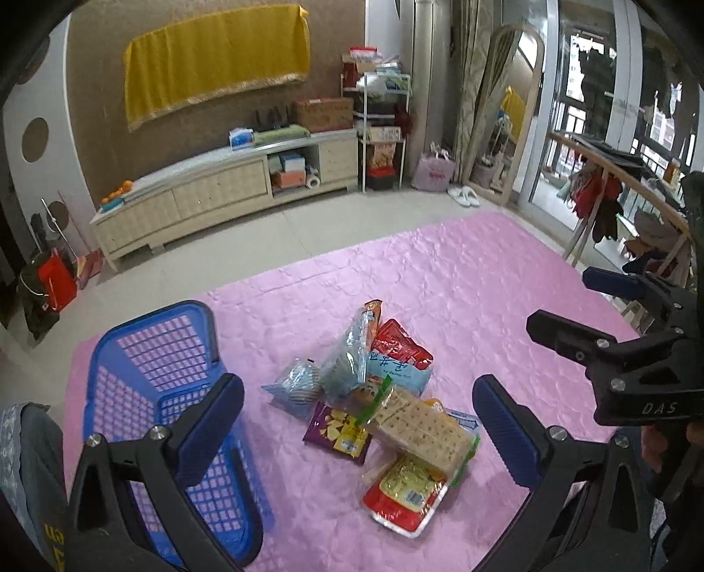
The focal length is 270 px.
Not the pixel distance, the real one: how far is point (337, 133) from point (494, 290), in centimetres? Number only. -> 139.6
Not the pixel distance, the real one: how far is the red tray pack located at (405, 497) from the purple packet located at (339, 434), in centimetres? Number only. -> 10.5
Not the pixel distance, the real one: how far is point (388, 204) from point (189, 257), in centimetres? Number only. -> 120.8
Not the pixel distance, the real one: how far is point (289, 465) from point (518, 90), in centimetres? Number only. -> 375.8
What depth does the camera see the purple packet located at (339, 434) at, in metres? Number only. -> 0.275
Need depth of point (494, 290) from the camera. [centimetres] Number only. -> 45.3
